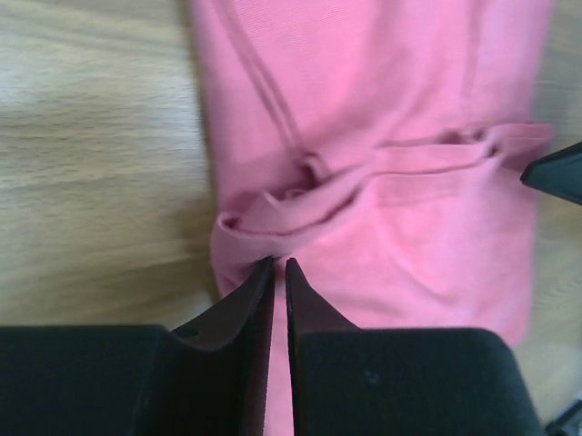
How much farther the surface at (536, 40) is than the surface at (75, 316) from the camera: 121 mm.
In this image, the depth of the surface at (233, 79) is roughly 140 mm.
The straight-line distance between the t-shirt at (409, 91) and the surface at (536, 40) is 138 mm.
